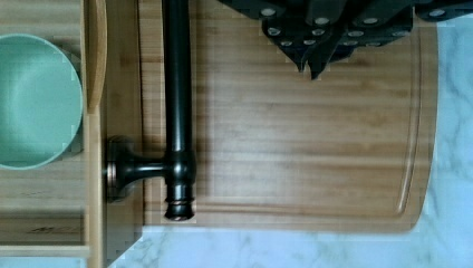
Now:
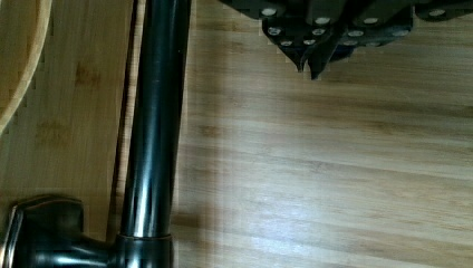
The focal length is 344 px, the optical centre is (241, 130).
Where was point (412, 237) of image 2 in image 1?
[326, 141]
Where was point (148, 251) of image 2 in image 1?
[184, 157]
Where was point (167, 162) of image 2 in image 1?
[188, 110]
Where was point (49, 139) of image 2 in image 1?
[115, 102]
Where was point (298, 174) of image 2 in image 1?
[259, 112]
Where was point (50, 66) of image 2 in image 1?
[110, 59]
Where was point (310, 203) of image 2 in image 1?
[268, 129]
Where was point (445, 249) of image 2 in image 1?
[345, 146]
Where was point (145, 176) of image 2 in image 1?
[177, 119]
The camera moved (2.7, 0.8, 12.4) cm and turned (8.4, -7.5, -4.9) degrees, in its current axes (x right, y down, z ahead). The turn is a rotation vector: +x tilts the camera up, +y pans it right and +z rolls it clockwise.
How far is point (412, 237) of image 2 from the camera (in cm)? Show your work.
Match in image 1: (326, 141)
Lens distortion: small
Corrected for the turn = (326, 141) rotated by (-8.4, 7.5, 4.9) degrees = (374, 203)
Shift in x = 374 - 412 = -38 px
Pixels from centre = 374 - 241 = 133 px
Depth = (focal length * move right - pixels from centre * move ahead) / shift = (344 * 2.7 - 133 * 12.4) / (-38) = (928.8 - 1649.2) / (-38) = -720.4 / (-38) = 19.0 cm
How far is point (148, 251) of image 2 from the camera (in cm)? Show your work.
Match in image 1: (184, 157)
Lens distortion: small
Corrected for the turn = (184, 157) rotated by (-8.4, 7.5, 4.9) degrees = (225, 205)
Shift in x = 225 - 148 = 77 px
Pixels from centre = 225 - 241 = -16 px
Depth = (focal length * move right - pixels from centre * move ahead) / shift = (344 * 2.7 - (-16) * 12.4) / 77 = (928.8 - (-198.4)) / 77 = 1127.2 / 77 = 14.6 cm
